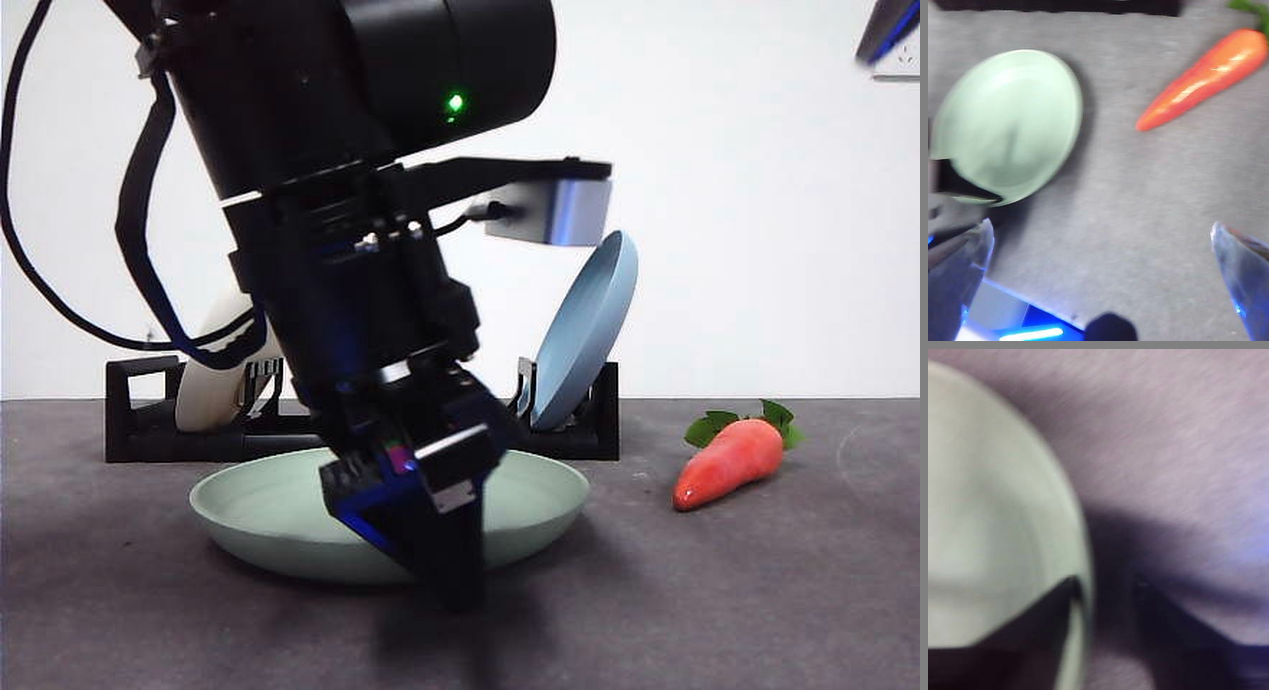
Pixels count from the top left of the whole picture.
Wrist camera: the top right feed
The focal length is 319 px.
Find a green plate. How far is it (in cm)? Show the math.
Position in the image: (1008, 121)
Opposite edges: (994, 206), (1016, 50)
Apparent size = sqrt((1016 - 994)^2 + (206 - 50)^2) = 158 px
Actual size ≈ 20.0 cm
Distance = focal length * actual size / apparent size = 319 * 20.0 / 158 = 40.4 cm
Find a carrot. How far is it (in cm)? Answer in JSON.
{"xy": [1206, 71], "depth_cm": 30.9}
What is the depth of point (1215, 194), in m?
0.304
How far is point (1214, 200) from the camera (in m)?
0.303
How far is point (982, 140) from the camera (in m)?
0.414
